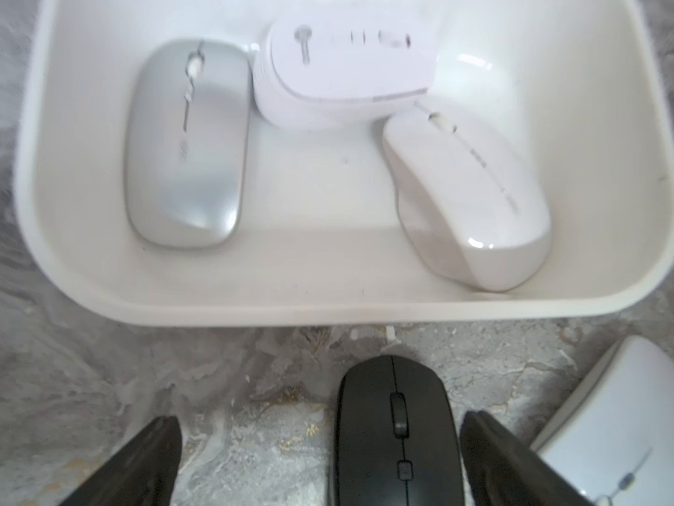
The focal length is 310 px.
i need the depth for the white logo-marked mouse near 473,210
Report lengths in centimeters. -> 14.6 centimeters
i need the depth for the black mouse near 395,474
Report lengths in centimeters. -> 12.9 centimeters
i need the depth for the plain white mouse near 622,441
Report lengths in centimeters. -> 14.4 centimeters
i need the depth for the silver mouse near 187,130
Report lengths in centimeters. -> 15.0 centimeters
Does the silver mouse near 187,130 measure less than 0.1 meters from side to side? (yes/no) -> Yes
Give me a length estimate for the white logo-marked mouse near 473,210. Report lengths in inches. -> 3.9 inches
